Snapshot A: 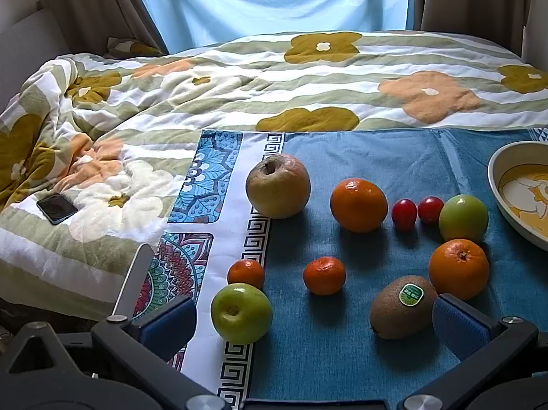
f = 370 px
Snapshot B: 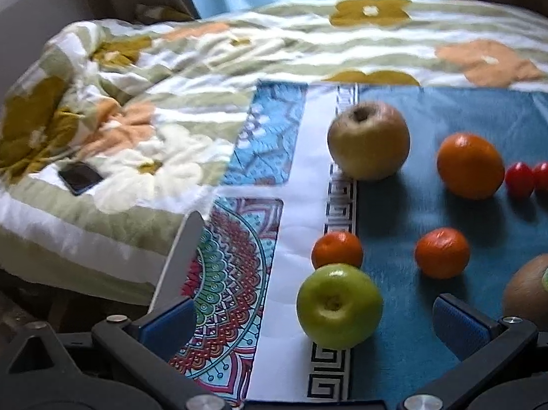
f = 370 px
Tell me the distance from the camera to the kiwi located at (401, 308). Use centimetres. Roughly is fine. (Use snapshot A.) The kiwi located at (401, 308) sits about 30 cm away.
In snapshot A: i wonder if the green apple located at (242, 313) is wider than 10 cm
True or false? False
